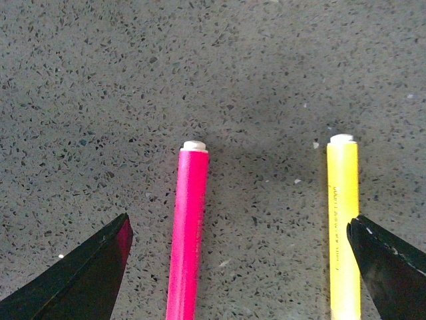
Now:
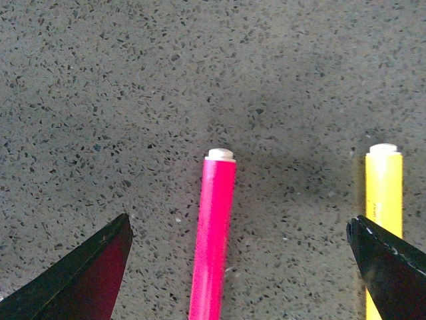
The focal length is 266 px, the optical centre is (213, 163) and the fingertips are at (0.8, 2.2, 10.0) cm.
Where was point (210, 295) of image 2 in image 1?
[186, 278]
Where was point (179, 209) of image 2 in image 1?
[158, 197]
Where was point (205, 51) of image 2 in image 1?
[180, 54]
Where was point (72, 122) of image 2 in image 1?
[59, 119]
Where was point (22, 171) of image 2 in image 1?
[14, 164]
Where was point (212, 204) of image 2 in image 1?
[187, 192]
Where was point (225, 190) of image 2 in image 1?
[199, 178]
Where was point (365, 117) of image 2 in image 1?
[326, 111]
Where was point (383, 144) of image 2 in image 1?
[341, 134]
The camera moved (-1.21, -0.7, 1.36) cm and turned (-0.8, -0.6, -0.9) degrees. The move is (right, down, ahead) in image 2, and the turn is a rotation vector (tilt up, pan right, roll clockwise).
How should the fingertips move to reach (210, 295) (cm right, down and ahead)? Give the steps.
Match in image 1: (186, 278)
Lens distortion: small
With the camera's turn undone = (186, 278) rotated by (0.8, 0.6, 0.9) degrees = (187, 273)
Disparity in x = 187 - 210 = -23 px
Pixels from centre = 187 - 213 = -26 px
Depth = (focal length × move right - pixels from centre × move ahead) / disparity = (266 × (-1.21) - (-26) × 1.36) / (-23) = (-321.86 - (-35.36)) / (-23) = -286.5 / (-23) = 12.5 cm
Right of the camera = (x - centre x) × depth / focal length = (210 - 213) × 12.5 / 266 = -0.1 cm
Down from the camera = (y - centre y) × depth / focal length = (295 - 163) × 12.5 / 266 = 6.2 cm
From the fingertips = (right, down, depth) - fingertips = (-0.1, 6.2, 12.5) - (0.8, 2.2, 10.0) = (-0.9, 4.0, 2.5) cm
Between the fingers? no
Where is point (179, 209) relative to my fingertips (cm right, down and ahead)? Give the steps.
Match in image 1: (158, 197)
Lens distortion: small
With the camera's turn undone = (158, 197) rotated by (0.8, 0.6, 0.9) degrees = (160, 192)
Disparity in x = 160 - 179 = -19 px
Pixels from centre = 160 - 213 = -53 px
Depth = (focal length × move right - pixels from centre × move ahead) / disparity = (266 × (-1.21) - (-53) × 1.36) / (-19) = (-321.86 - (-72.08)) / (-19) = -249.78 / (-19) = 13.1 cm
Right of the camera = (x - centre x) × depth / focal length = (179 - 213) × 13.1 / 266 = -1.7 cm
Down from the camera = (y - centre y) × depth / focal length = (209 - 163) × 13.1 / 266 = 2.3 cm
From the fingertips = (right, down, depth) - fingertips = (-1.7, 2.3, 13.1) - (0.8, 2.2, 10.0) = (-2.5, 0.1, 3.1) cm
Between the fingers? no
